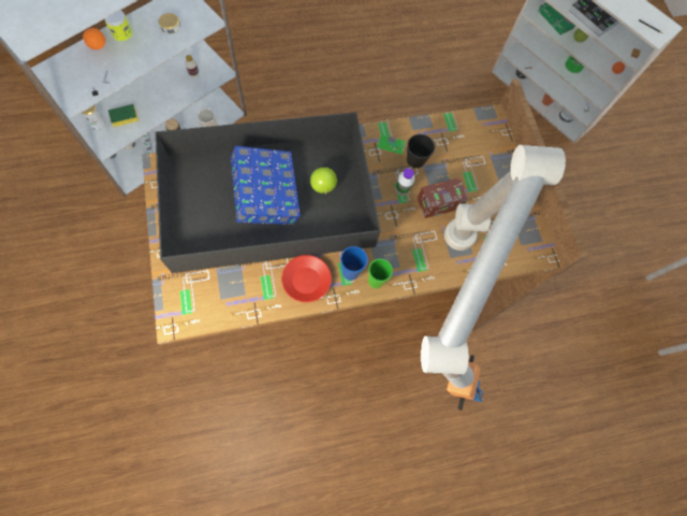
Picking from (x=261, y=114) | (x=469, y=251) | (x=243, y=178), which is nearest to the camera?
(x=243, y=178)

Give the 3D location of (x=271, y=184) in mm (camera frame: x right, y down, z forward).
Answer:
(-212, -215, 1440)

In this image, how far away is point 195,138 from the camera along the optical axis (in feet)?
4.893

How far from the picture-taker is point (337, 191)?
1.538 m

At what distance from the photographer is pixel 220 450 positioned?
83.25 inches

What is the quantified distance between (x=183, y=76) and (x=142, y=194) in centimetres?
61.5

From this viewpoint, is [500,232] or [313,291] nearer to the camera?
[500,232]

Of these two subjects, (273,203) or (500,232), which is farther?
(273,203)

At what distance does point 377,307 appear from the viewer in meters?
2.375

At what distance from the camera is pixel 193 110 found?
268.7cm

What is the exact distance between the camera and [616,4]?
2173 mm

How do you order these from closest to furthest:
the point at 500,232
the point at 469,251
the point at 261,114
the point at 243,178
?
the point at 500,232 → the point at 243,178 → the point at 469,251 → the point at 261,114

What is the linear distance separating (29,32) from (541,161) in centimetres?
169.5

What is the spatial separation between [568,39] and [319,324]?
1877mm

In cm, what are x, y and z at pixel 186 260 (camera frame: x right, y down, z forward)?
(-43.0, 0.7, 134.5)

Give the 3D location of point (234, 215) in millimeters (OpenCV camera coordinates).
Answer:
(-330, -128, 1489)

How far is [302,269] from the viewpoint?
4.733 ft

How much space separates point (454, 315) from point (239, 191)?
28.34 inches

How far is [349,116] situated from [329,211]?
297mm

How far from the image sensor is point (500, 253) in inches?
38.05

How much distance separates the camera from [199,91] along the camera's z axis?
235.7 cm

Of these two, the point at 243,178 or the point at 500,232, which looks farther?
the point at 243,178

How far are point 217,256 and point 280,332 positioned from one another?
1.018 m
